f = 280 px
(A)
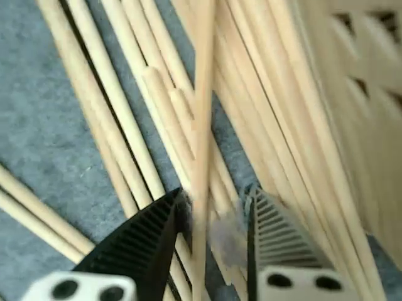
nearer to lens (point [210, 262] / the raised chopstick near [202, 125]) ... The raised chopstick near [202, 125]
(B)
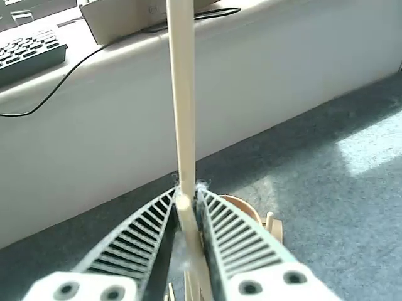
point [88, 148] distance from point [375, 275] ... 43.2 cm
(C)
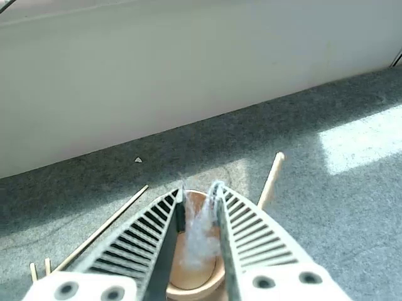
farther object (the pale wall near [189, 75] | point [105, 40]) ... The pale wall near [189, 75]
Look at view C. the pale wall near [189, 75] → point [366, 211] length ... 32.1 cm
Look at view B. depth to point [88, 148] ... 43.5 cm
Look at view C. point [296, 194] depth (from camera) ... 42.2 cm
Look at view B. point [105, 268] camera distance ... 8.4 cm
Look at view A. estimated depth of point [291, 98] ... 11.2 cm
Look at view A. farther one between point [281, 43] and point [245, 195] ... Point [245, 195]
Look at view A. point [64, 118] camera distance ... 11.3 cm
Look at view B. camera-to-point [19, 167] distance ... 40.7 cm
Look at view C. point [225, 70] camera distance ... 44.3 cm
